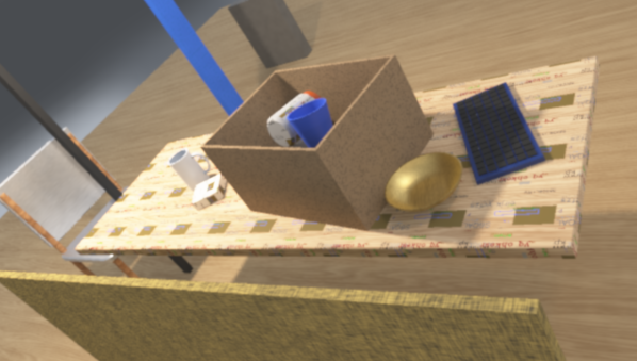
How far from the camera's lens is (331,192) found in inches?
40.79

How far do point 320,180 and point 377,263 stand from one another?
1056 mm

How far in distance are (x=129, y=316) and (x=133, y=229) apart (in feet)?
1.321

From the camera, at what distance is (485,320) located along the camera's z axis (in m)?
0.661

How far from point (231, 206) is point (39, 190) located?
51.33 inches

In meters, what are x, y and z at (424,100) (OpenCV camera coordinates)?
(0.271, -0.204, 1.338)

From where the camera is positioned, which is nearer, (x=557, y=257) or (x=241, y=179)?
(x=557, y=257)

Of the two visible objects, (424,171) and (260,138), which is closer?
(424,171)

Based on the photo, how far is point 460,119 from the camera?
1.171 m

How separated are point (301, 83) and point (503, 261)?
90.9 cm

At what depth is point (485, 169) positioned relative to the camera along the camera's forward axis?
100.4cm

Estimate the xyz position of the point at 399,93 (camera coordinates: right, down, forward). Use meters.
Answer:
(0.173, -0.185, 1.113)

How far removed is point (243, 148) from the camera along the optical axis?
1.120m

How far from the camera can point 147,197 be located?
1756mm

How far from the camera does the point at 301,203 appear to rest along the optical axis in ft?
3.783

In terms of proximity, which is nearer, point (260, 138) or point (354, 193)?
point (354, 193)

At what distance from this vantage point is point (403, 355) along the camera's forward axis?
826mm
